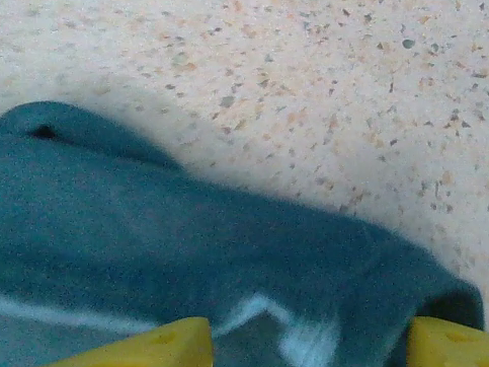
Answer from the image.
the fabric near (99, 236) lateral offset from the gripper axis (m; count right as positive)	-0.06
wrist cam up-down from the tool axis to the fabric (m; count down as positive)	-0.01
